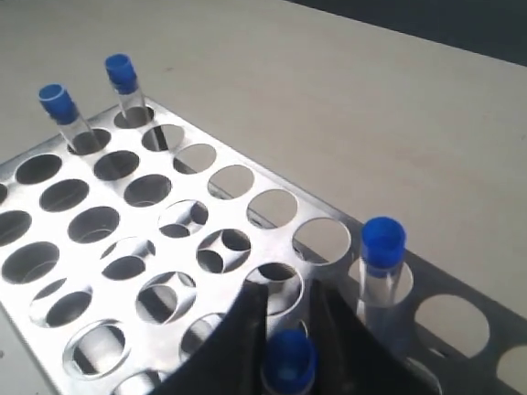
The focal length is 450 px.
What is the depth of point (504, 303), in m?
0.237
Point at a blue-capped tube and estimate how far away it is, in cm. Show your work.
Pixel: (56, 99)
Edges: (57, 123), (77, 111)
Size in the image = √((77 − 57)² + (123 − 111)²) = 23 px
Actual size ≈ 1.0 cm
Distance = focal length × actual size / size in the image = 450 × 1.0 / 23 = 19.6 cm
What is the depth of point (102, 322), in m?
0.151
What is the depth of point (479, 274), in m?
0.250
